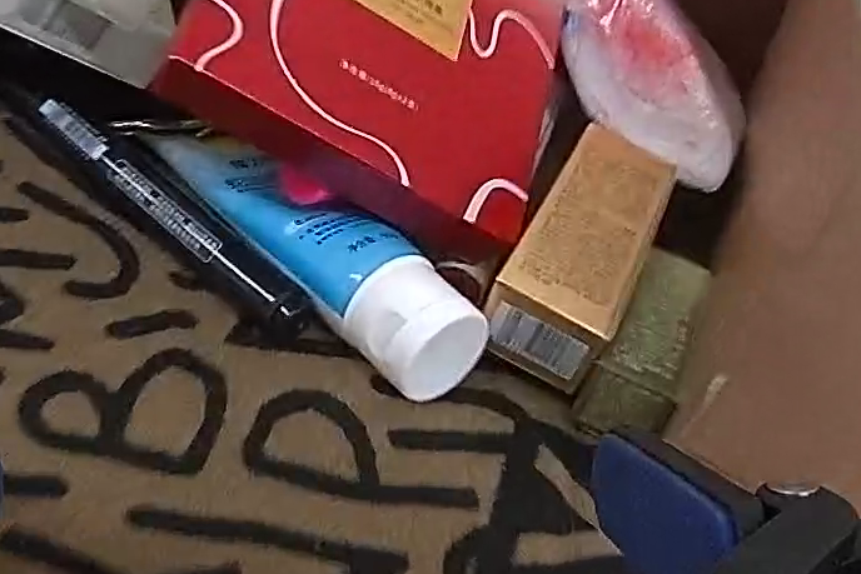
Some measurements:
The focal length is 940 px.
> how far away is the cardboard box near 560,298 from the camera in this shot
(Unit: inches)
8 in.
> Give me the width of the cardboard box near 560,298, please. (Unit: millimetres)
30 mm.
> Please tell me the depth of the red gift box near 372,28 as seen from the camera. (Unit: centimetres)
23 cm.
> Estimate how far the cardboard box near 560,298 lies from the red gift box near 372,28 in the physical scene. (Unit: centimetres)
8 cm.
